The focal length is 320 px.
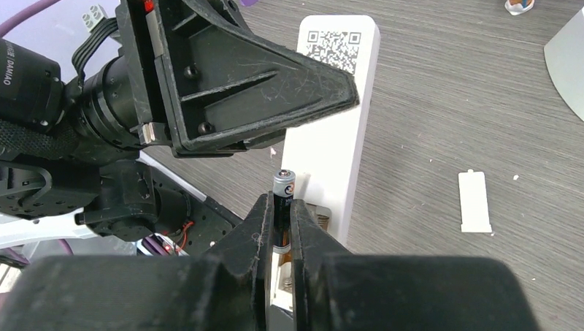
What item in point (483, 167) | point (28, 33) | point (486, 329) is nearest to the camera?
point (486, 329)

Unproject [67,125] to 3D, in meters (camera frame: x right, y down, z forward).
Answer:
(-0.144, -0.026, 0.199)

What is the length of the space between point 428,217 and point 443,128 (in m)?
0.102

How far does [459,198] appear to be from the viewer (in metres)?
0.332

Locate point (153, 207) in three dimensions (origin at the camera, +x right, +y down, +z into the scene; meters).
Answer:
(-0.158, 0.048, 0.357)

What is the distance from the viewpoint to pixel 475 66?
357 mm

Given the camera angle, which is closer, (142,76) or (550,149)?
(142,76)

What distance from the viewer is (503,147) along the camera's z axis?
1.074 feet

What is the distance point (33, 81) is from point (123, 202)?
185 mm

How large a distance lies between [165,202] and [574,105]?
459 millimetres

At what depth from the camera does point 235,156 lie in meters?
0.453

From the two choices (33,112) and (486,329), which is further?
(33,112)

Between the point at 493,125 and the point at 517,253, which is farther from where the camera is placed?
the point at 493,125

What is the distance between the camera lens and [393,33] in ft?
1.327

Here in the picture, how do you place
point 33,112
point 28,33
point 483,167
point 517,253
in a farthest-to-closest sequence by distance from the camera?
point 28,33, point 483,167, point 517,253, point 33,112

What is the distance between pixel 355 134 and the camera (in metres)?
0.143

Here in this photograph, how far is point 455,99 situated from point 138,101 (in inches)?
13.08

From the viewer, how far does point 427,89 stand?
37.2 cm

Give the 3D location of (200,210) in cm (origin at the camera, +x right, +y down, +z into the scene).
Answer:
(-12.9, 6.3, 44.2)

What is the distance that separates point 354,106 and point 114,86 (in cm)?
13.5

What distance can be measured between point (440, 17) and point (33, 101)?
1.360ft

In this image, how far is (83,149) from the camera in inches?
8.30

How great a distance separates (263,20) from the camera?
1.627 feet
